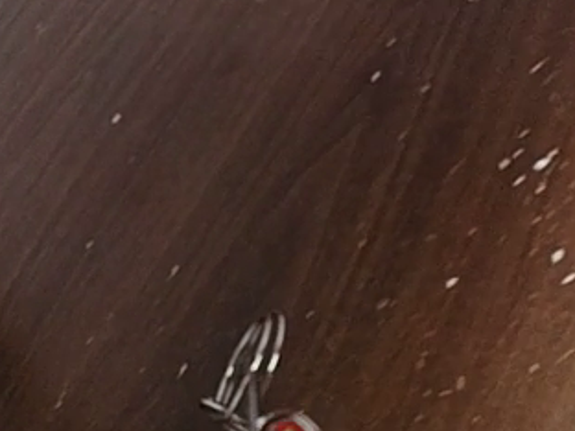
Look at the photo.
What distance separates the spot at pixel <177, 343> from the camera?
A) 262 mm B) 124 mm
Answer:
A)
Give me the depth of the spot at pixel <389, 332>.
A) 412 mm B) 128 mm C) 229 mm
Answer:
C)
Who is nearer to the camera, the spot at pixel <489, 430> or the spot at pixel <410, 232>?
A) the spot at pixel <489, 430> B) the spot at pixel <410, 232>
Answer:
A)
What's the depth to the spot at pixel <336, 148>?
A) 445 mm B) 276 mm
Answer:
B)
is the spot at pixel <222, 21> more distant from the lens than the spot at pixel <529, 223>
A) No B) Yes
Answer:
B)
